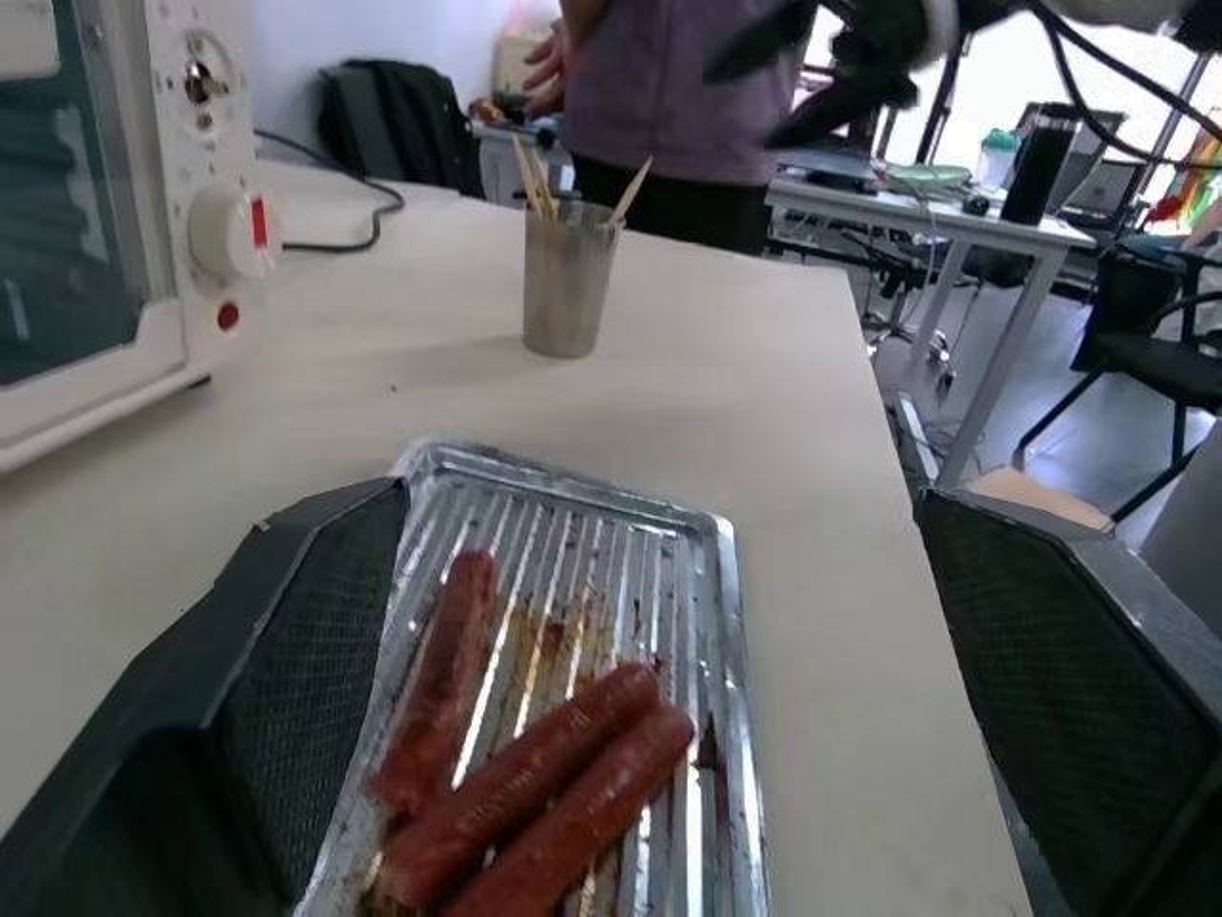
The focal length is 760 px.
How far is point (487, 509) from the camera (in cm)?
30.8
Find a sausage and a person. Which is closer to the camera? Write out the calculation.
Sausage: pixel (512, 768), depth ≈ 19.4 cm
Person: pixel (659, 96), depth ≈ 97.3 cm
Comparison: 19.4 < 97.3
Closer: sausage
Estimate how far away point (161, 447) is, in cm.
32.8
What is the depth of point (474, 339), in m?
0.494
